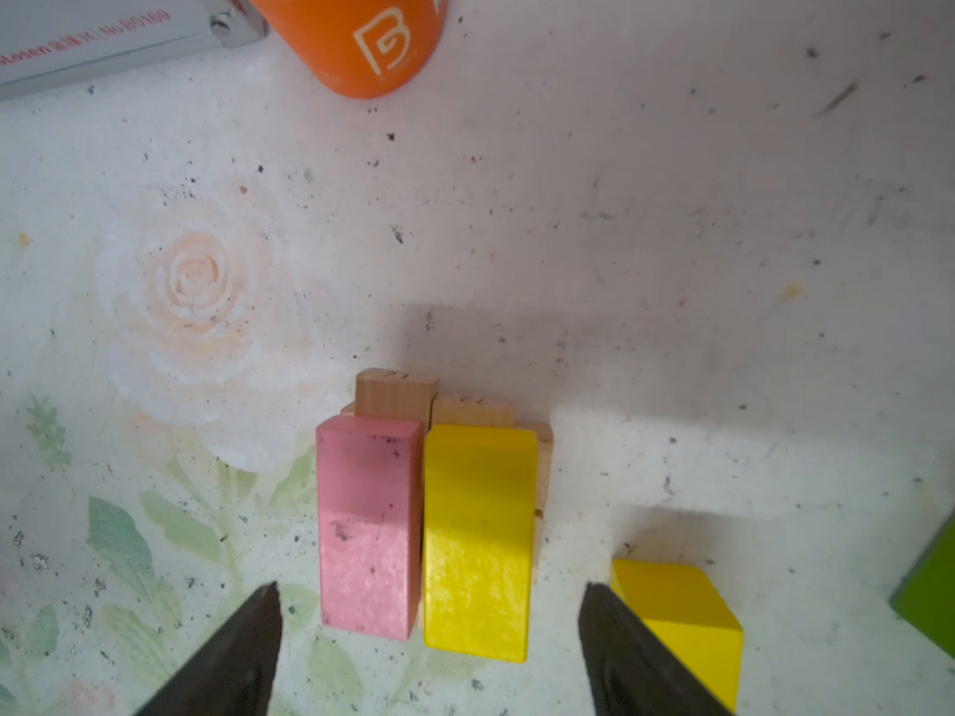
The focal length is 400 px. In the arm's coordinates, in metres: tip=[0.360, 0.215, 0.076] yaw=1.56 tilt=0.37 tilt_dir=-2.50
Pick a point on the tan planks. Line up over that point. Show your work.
Tan planks: pixel (396, 391)
Going straight down, the gripper lands at: (442, 554)
Error right in the image ≈ -0.017 m
Error up in the image ≈ 0.041 m
Image right, in the arm's axes = (cos(yaw), sin(yaw)) = (cos(1.56), sin(1.56)) = (0.011, 1.000)
Image up, in the arm's axes = (-sin(yaw), cos(yaw)) = (-1.000, 0.011)
Move = error right × image right + error up × image up = -0.017 × (0.011, 1.000) + 0.041 × (-1.000, 0.011) = (-0.041, -0.017) m
Target = tip + move = (0.360, 0.215) + (-0.041, -0.017) = (0.319, 0.198) m
Distance to move = √((-0.041)² + (-0.017)²) = 0.044 m
Lined up before moving (within 0.02 m)? 0.044 ≥ 0.02, so no
